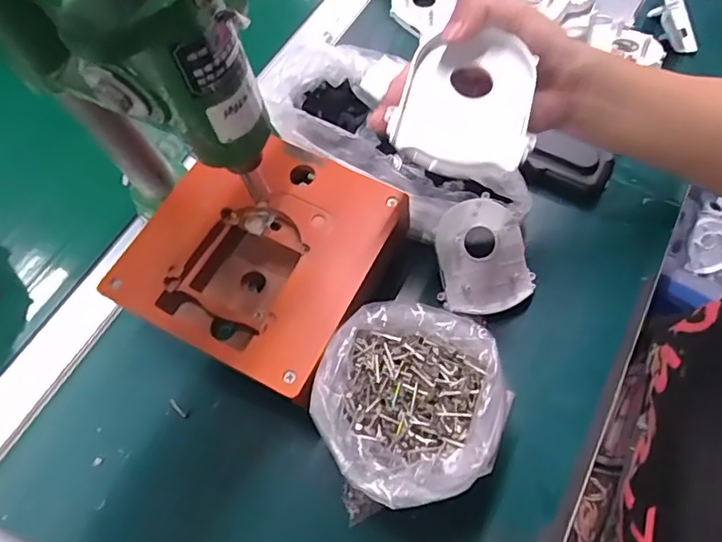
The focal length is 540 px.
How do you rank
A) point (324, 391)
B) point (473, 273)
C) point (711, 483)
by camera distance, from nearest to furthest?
point (711, 483)
point (324, 391)
point (473, 273)

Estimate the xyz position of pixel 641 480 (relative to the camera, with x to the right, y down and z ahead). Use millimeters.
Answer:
(137, 100, 263)

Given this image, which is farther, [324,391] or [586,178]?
[586,178]

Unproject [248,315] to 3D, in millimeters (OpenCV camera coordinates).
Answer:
(-73, 28, 375)

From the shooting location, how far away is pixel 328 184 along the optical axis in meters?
0.38

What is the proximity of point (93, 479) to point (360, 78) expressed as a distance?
13.78 inches

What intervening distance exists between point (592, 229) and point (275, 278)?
252 millimetres

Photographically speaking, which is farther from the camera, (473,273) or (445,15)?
(445,15)

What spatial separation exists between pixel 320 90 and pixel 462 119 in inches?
9.66

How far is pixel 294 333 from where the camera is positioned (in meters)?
0.35

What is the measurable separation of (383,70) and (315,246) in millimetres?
183

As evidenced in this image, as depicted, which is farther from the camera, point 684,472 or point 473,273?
point 473,273

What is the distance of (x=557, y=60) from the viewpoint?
11.31 inches

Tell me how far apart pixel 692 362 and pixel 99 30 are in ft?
0.97

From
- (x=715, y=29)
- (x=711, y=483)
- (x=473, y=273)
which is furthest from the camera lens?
(x=715, y=29)

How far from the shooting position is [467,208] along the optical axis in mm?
389

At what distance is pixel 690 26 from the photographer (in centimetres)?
47.1

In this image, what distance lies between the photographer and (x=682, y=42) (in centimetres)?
47.3

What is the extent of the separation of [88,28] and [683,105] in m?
0.33

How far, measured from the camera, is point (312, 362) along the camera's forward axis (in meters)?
0.34

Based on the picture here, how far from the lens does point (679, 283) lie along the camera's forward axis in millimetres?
548

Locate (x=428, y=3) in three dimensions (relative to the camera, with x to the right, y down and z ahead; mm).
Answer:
(68, -268, 515)

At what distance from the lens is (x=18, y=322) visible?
476 mm
